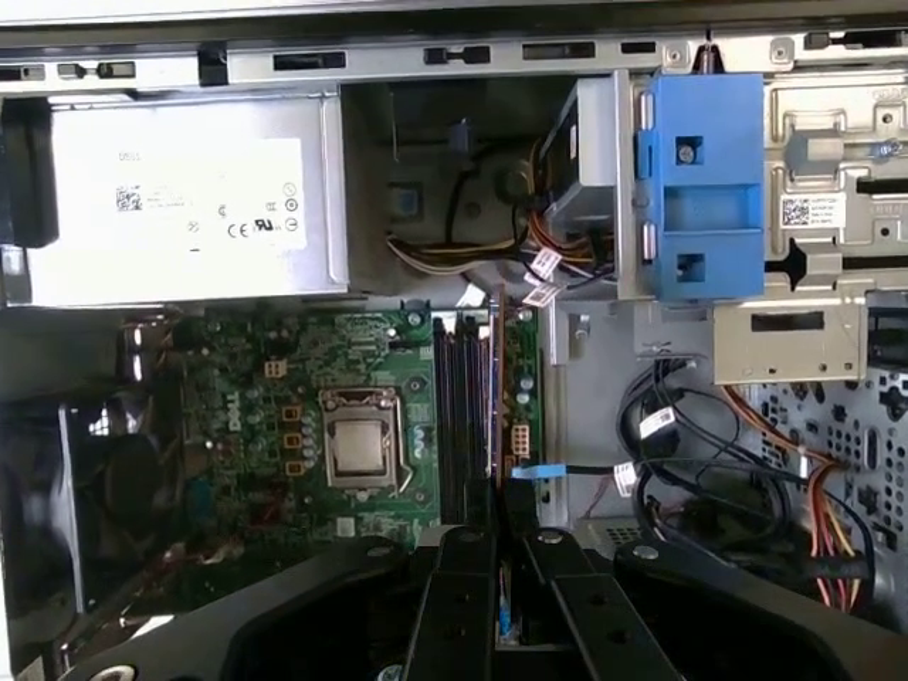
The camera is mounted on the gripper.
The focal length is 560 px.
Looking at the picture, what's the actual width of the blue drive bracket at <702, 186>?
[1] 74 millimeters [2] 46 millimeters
2
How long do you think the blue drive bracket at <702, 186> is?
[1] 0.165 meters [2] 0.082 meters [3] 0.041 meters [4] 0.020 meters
2
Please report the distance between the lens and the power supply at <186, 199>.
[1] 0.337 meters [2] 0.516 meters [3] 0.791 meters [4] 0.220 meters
4
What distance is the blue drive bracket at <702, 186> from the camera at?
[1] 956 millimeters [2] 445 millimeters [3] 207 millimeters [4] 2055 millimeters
3
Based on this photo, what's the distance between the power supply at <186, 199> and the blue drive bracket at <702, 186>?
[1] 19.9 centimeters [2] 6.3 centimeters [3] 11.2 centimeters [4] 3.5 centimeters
1
